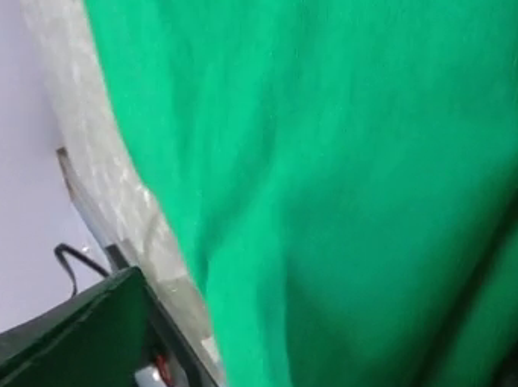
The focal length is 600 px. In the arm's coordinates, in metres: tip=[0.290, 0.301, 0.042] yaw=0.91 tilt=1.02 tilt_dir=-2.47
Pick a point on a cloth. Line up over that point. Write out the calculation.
Cloth: at (359, 46)
Spot straight below the gripper: (278, 283)
Gap right in the picture ~ 0.013 m
Gap up in the picture ~ 0.065 m
Picture right, in the arm's axes = (cos(yaw), sin(yaw)) = (cos(0.91), sin(0.91)) = (0.614, 0.790)
Picture up, in the arm's axes = (-sin(yaw), cos(yaw)) = (-0.790, 0.614)
Move = gap right * picture right + gap up * picture up = 0.013 * (0.614, 0.790) + 0.065 * (-0.790, 0.614) = (-0.043, 0.050) m
Target = tip + move = (0.290, 0.301) + (-0.043, 0.050) = (0.247, 0.351) m
Length of the move = sqrt((-0.043)**2 + 0.050**2) = 0.066 m
Lined up to begin with (within 0.02 m)? 0.066 >= 0.02, so no
